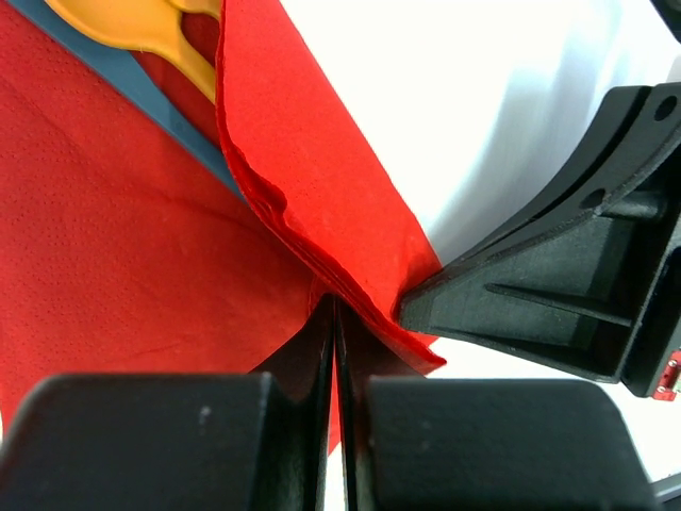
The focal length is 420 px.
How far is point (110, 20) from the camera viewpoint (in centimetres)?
10.4

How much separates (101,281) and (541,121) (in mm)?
191

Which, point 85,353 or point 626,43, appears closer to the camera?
point 85,353

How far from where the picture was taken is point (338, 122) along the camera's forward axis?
139 mm

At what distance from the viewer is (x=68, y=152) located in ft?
0.388

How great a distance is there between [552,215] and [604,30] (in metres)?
0.119

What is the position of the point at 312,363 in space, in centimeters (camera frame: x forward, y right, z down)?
(8.9, -0.6, 2.2)

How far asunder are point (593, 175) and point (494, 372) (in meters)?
0.116

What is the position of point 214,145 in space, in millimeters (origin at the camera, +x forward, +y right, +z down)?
(131, -40, -35)

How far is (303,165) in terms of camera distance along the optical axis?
13.6 centimetres

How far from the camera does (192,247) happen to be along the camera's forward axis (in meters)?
0.140

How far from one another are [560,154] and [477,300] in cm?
9.9

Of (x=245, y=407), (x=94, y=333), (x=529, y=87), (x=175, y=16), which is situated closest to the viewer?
(x=245, y=407)

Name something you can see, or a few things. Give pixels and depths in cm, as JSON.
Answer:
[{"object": "napkin", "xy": [129, 277], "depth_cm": 13.5}, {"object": "tan utensil", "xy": [139, 23], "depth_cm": 10.8}]

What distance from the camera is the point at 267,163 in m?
0.130

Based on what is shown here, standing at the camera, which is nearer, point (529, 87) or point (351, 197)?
point (351, 197)

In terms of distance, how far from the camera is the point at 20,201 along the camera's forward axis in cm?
11.7

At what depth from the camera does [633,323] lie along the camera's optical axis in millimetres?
136
